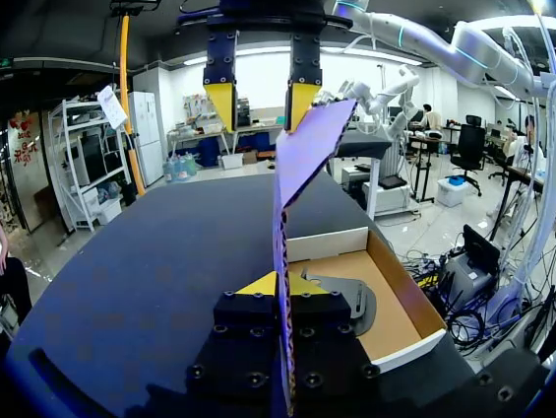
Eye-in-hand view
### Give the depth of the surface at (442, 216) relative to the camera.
approximately 1673 millimetres

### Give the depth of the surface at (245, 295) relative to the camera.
approximately 94 millimetres

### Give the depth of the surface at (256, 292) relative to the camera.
approximately 98 millimetres

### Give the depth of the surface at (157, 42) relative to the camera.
approximately 3074 millimetres

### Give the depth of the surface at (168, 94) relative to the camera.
approximately 3974 millimetres

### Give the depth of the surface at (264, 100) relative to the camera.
approximately 4298 millimetres

